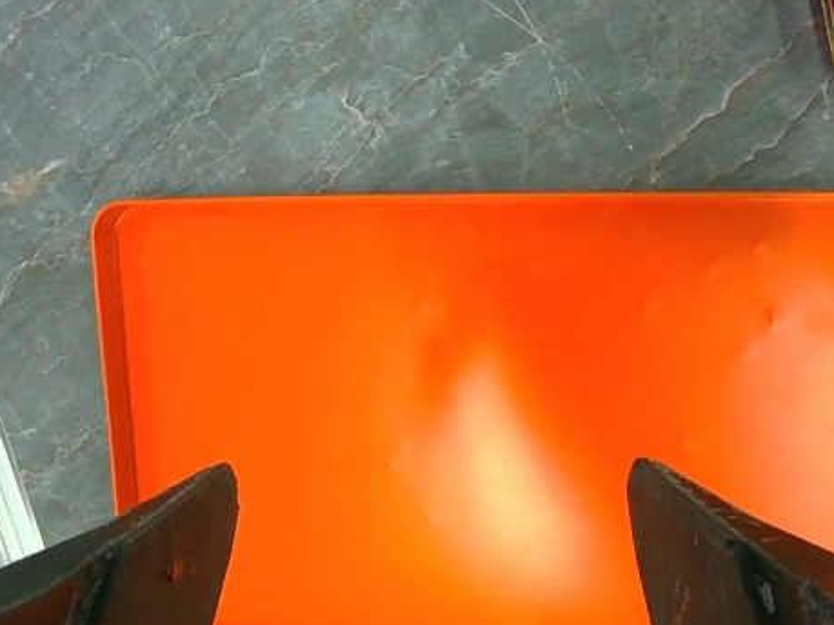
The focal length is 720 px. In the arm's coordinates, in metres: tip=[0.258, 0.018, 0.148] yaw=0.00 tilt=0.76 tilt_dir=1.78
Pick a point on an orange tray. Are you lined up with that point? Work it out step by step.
Orange tray: pixel (431, 380)
Spot straight below the gripper: (503, 385)
Gap right in the image ≈ -0.029 m
Gap up in the image ≈ 0.001 m
Image right, in the arm's axes = (cos(yaw), sin(yaw)) = (cos(0.00), sin(0.00)) = (1.000, 0.000)
Image up, in the arm's axes = (-sin(yaw), cos(yaw)) = (0.000, 1.000)
Move = gap right × image right + gap up × image up = -0.029 × (1.000, 0.000) + 0.001 × (0.000, 1.000) = (-0.029, 0.001) m
Goal = tip + move = (0.258, 0.018) + (-0.029, 0.001) = (0.229, 0.019) m
Distance to move = √((-0.029)² + 0.001²) = 0.029 m
Lined up (within 0.02 m)? 0.029 ≥ 0.02, so no
